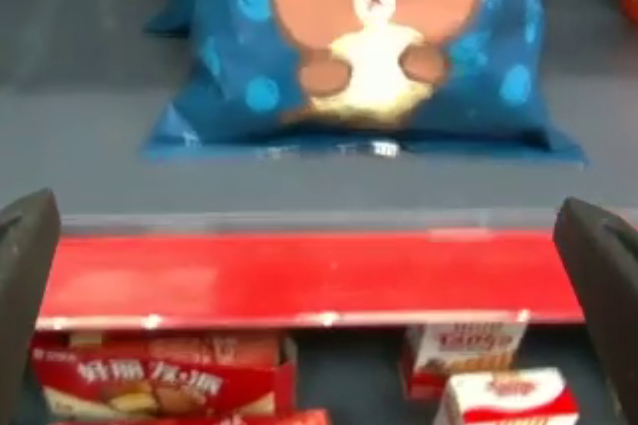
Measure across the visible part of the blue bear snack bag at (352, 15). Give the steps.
Actual size: about 15.6 cm
Endpoints: (193, 13), (541, 18)
Size in the image = sqrt((541 - 193)^2 + (18 - 13)^2) = 348 px
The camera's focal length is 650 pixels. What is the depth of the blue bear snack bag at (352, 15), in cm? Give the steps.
Distance from the camera = focal length * actual size / size in the image = 650 * 15.6 / 348 = 29.1 cm
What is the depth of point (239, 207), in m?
0.29
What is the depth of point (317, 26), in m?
0.28
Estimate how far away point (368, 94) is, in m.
0.29
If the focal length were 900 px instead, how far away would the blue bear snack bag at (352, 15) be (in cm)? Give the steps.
Distance from the camera = focal length * actual size / size in the image = 900 * 15.6 / 348 = 40.3 cm
